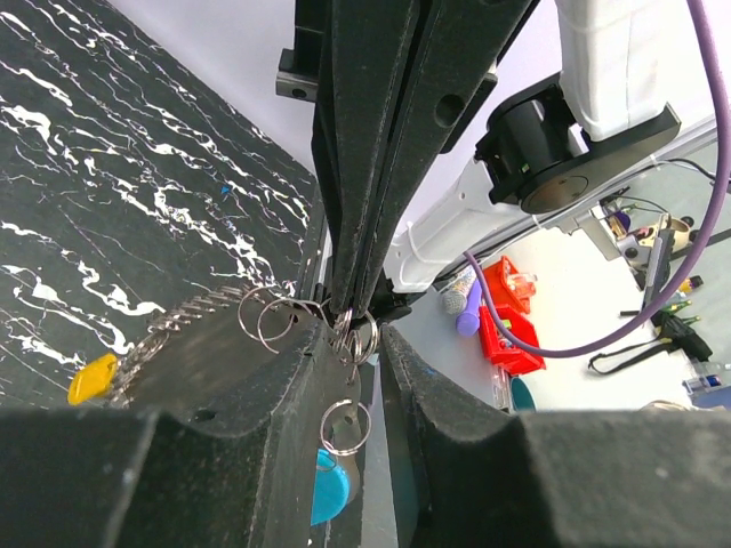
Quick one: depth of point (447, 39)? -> 11.7 cm
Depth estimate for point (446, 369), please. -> 83.8 cm
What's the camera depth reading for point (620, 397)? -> 221.4 cm
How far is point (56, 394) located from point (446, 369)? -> 63.6 cm
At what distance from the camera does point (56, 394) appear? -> 35.6 cm
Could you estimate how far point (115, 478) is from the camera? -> 3.1 cm
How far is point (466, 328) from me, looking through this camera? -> 92.4 cm
